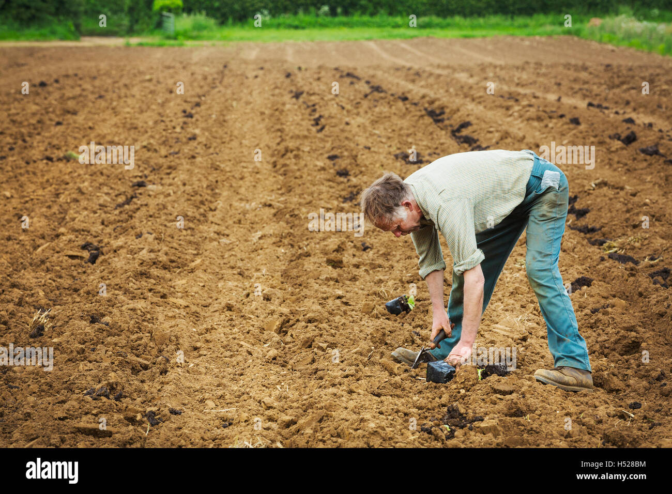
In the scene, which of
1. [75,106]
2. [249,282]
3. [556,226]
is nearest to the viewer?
[556,226]

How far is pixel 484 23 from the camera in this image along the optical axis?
28.8 meters

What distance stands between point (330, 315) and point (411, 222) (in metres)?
1.86

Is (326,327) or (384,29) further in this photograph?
(384,29)

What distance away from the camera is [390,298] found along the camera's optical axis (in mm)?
5254

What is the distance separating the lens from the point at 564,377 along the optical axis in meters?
3.67

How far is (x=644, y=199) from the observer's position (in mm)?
6879

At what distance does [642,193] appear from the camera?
23.4ft

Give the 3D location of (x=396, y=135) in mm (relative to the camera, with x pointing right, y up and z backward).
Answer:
(1096, 2036, -10078)

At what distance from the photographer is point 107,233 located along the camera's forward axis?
21.1 ft

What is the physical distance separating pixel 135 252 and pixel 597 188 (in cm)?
592

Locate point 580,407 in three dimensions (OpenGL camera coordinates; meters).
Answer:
(1.58, -1.03, -3.57)

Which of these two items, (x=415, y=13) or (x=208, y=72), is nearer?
(x=208, y=72)

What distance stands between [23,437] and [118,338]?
45.9 inches

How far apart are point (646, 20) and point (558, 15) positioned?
4347 mm

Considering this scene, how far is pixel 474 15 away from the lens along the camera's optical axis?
30156 mm

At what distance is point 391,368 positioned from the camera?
164 inches

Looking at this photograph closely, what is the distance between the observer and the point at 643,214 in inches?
254

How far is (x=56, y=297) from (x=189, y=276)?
48.7 inches

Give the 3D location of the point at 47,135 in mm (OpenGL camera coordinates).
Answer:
(-5182, 2003, -9961)

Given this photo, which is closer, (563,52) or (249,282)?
(249,282)

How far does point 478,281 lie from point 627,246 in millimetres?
3569

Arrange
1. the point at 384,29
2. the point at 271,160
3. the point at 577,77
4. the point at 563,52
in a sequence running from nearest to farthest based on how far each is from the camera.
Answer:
the point at 271,160 → the point at 577,77 → the point at 563,52 → the point at 384,29
